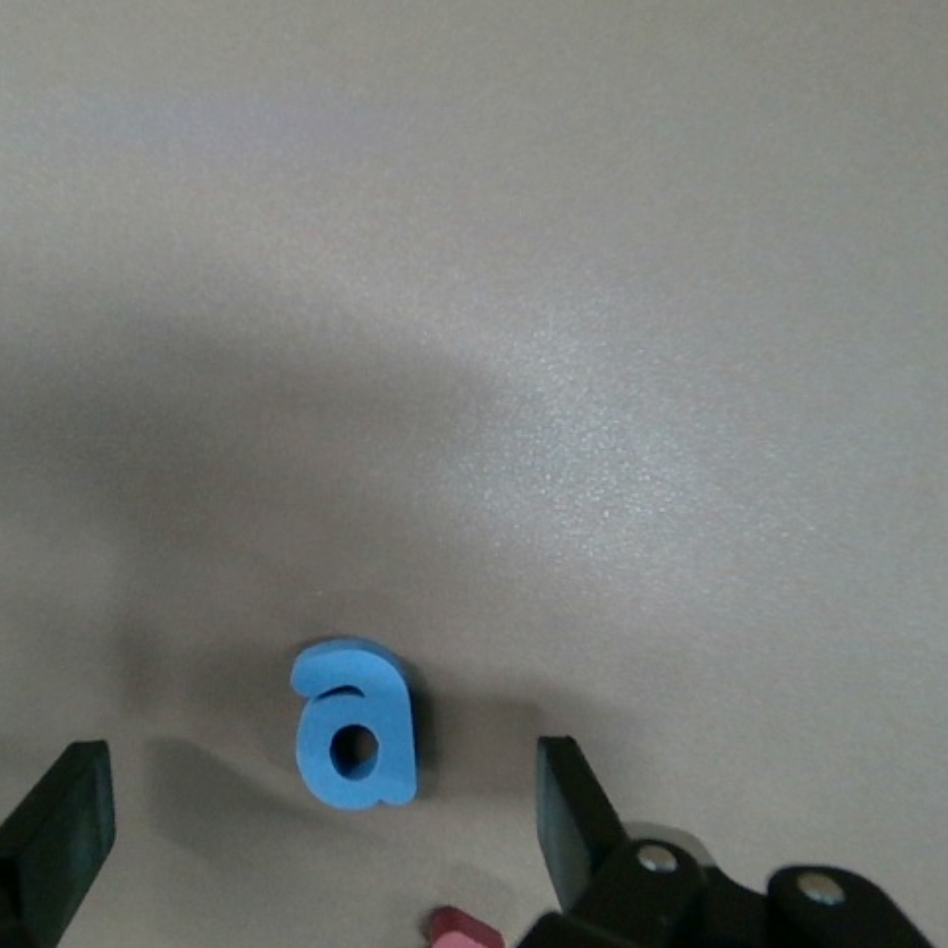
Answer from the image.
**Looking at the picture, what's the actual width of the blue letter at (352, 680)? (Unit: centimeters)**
2.2 cm.

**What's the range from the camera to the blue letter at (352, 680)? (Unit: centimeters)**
14.9 cm.

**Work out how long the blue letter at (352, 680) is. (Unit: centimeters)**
3.4 cm.

